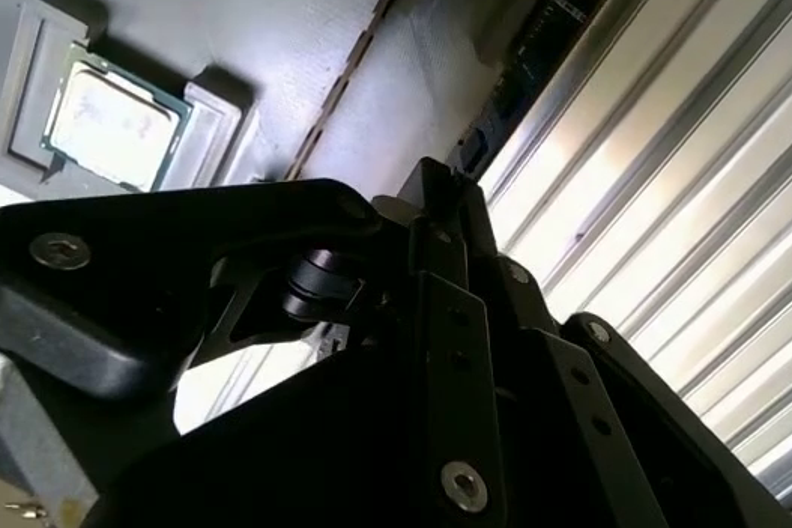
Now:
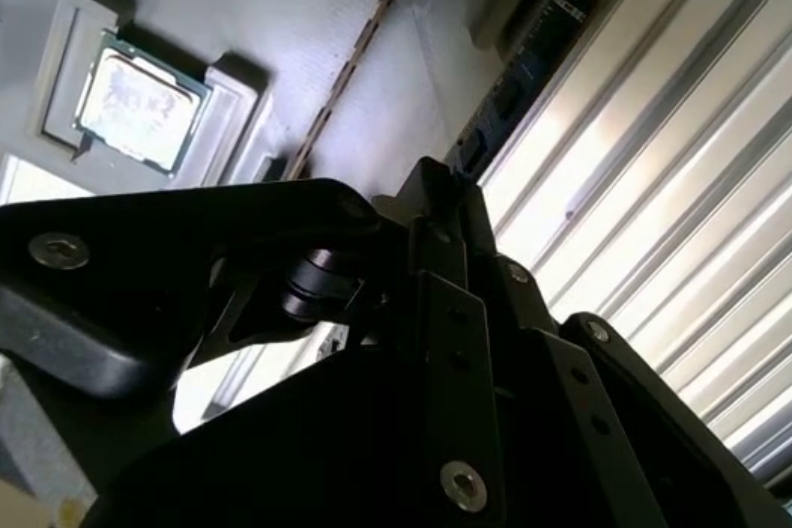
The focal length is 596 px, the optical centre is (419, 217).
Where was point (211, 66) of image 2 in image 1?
[190, 82]
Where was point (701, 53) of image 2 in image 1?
[724, 66]
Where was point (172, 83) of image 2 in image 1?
[148, 100]
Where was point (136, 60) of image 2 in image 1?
[109, 76]
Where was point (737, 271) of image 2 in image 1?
[758, 297]
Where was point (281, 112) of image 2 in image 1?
[269, 129]
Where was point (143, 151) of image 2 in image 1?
[118, 172]
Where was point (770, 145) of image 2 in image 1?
out of view
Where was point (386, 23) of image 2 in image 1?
[382, 34]
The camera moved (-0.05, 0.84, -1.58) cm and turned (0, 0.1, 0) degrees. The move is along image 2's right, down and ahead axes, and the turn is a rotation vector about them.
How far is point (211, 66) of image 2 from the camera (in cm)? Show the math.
Match in image 1: (190, 82)
Lens distortion: small
With the camera's turn undone = (190, 82) rotated by (0, -0.1, 0) degrees = (189, 82)
Parallax in x = 189 - 211 = -22 px
Pixels from centre = 189 - 419 = -230 px
Depth = (focal length * move right - pixels from centre * move ahead) / parallax = (596 * (-0.05) - (-230) * (-1.58)) / (-22) = (-29.8 - 363.4) / (-22) = -393.2 / (-22) = 17.9 cm
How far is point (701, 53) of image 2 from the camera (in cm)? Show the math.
Match in image 1: (724, 66)
Lens distortion: small
With the camera's turn undone = (724, 66) rotated by (0, -0.1, 0) degrees = (723, 66)
Parallax in x = 723 - 701 = 22 px
Pixels from centre = 723 - 419 = 304 px
Depth = (focal length * move right - pixels from centre * move ahead) / parallax = (596 * (-0.05) - 304 * (-1.58)) / 22 = (-29.8 - (-480.32)) / 22 = 450.52 / 22 = 20.5 cm
